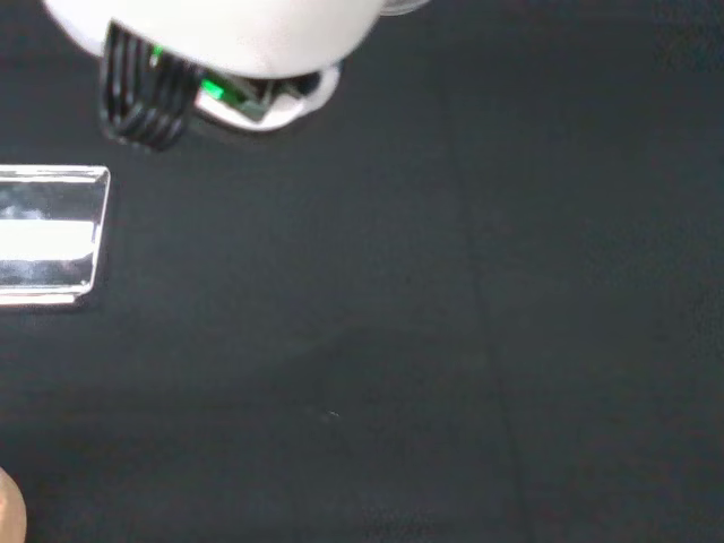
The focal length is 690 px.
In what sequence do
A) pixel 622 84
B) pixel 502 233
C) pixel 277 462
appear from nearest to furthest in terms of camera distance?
pixel 277 462
pixel 502 233
pixel 622 84

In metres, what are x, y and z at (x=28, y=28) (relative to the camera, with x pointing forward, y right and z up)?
(0.537, -0.259, 0.188)

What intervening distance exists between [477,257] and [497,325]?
0.050m

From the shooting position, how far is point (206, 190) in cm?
46.2

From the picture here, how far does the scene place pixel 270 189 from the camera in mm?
466

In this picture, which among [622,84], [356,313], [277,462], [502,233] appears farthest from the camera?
[622,84]

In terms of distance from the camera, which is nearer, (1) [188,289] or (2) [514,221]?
(1) [188,289]

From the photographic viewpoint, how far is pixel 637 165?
1.642 ft

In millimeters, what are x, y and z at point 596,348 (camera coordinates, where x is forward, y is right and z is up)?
(415, 138, -46)

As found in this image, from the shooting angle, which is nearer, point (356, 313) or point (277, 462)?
point (277, 462)

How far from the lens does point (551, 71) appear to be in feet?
1.809

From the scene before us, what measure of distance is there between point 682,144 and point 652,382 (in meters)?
0.206

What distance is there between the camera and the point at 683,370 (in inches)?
16.18

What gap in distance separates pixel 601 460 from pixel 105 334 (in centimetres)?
28.5

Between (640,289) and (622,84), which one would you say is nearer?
(640,289)

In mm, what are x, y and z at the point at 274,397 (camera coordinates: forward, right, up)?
(384, -51, -70)

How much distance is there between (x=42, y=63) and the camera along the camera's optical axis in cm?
51.6

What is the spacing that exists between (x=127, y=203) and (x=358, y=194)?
151 mm

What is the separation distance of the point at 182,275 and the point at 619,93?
360 millimetres

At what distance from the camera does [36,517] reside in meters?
0.342

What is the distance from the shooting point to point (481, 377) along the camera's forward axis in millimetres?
399

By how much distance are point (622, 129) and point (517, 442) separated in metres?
0.268

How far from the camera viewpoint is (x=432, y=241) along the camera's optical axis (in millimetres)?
451
